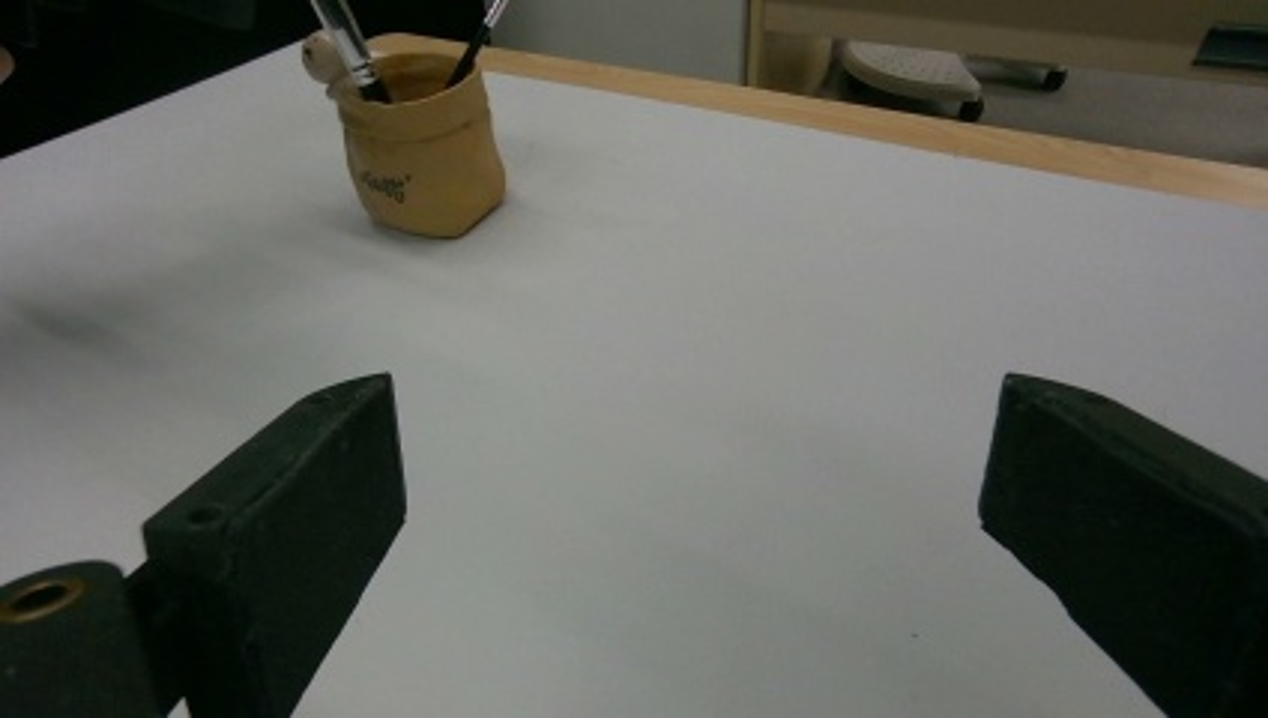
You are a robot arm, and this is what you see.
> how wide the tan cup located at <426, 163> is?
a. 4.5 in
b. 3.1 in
b
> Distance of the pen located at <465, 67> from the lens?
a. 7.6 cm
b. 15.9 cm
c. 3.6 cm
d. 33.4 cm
d
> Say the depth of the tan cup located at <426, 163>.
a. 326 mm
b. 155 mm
a
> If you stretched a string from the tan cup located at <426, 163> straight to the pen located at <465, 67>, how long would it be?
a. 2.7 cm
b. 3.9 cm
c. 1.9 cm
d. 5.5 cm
d
